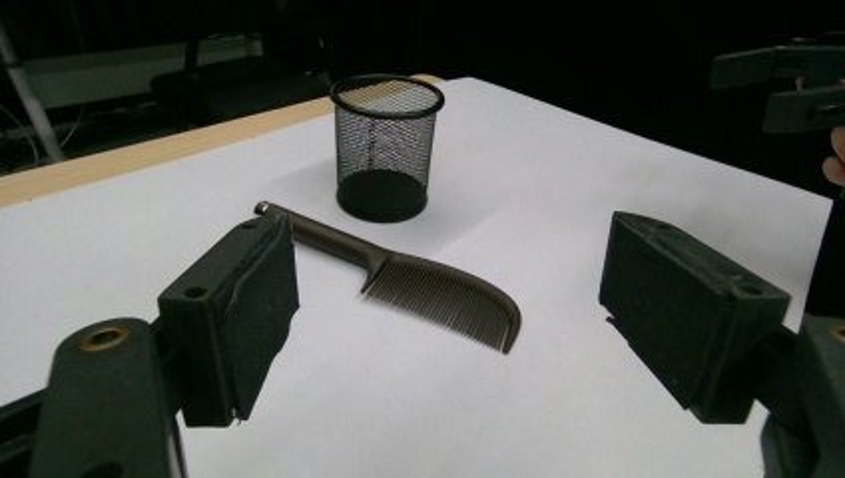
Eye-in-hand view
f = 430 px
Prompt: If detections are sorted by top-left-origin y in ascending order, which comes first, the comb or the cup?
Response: The cup

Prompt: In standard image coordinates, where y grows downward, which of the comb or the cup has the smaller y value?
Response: The cup

